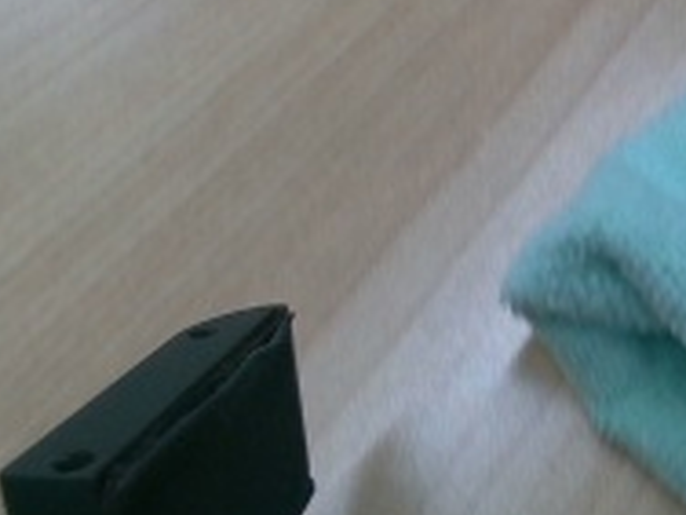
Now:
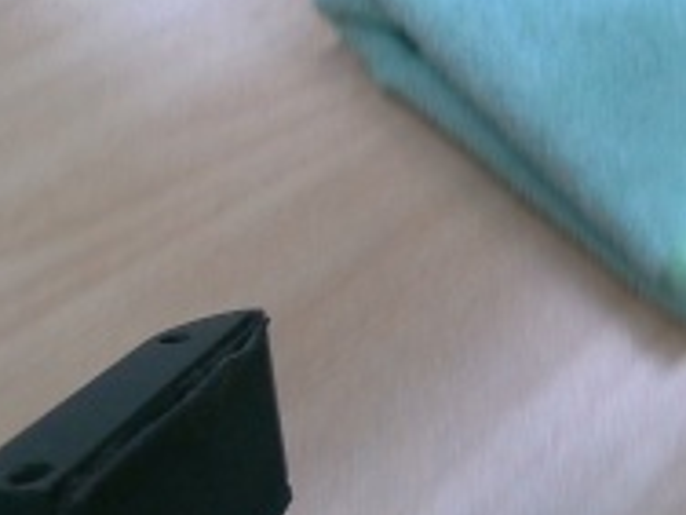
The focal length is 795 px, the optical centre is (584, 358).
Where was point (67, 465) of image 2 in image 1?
on the gripper
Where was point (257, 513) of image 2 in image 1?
on the gripper
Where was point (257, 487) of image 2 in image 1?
on the gripper
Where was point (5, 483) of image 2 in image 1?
on the gripper
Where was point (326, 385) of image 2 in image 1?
out of view
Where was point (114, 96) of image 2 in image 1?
out of view
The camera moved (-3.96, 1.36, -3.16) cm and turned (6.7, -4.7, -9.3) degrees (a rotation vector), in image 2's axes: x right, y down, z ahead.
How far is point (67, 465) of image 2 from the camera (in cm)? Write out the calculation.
Match in image 1: it moves with the camera, so can't triangulate
Depth ~ 6.4 cm
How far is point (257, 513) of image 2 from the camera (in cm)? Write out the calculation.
Match in image 1: it moves with the camera, so can't triangulate
Depth ~ 9.1 cm
